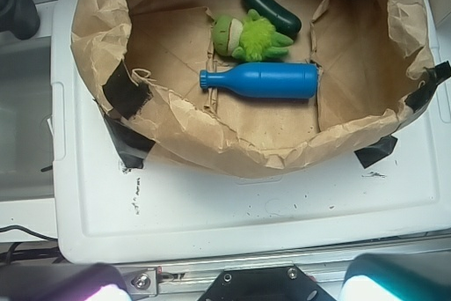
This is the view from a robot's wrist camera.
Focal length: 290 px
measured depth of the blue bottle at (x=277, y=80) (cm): 26.2
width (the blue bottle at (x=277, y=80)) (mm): 31
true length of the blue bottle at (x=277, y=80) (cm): 10.8
